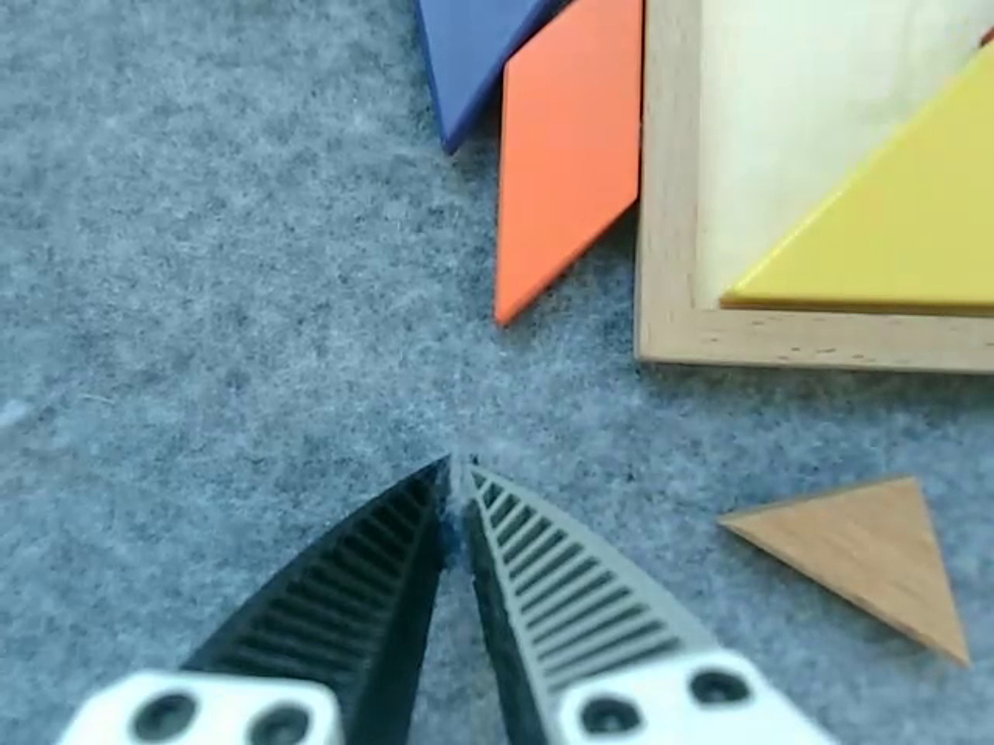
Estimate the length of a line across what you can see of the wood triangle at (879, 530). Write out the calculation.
Physical size ≈ 2.4 cm
Endpoints: (840, 597), (911, 477)
Apparent size = √((911 − 840)² + (597 − 477)²) = 139 px
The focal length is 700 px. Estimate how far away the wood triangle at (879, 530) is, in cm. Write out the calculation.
Depth = focal length × physical size ÷ apparent size = 700 × 2.4 ÷ 139 = 12.1 cm
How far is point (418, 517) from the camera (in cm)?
10.8
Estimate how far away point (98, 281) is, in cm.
13.6
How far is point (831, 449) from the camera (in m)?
0.127
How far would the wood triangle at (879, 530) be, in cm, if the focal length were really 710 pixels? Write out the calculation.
Depth = focal length × physical size ÷ apparent size = 710 × 2.4 ÷ 139 = 12.3 cm
